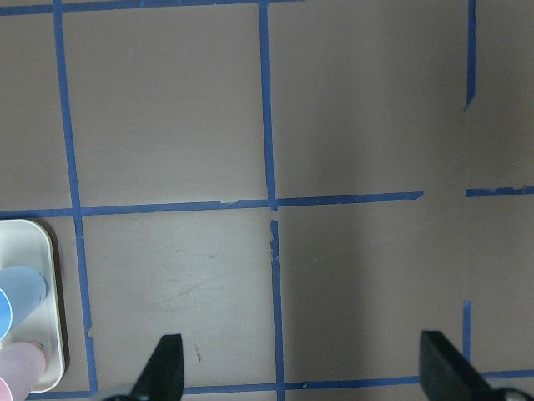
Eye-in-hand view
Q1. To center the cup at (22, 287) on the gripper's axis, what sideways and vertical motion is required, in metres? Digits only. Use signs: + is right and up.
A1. (-0.290, -0.069)

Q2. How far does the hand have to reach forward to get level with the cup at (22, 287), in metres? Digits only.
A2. 0.263

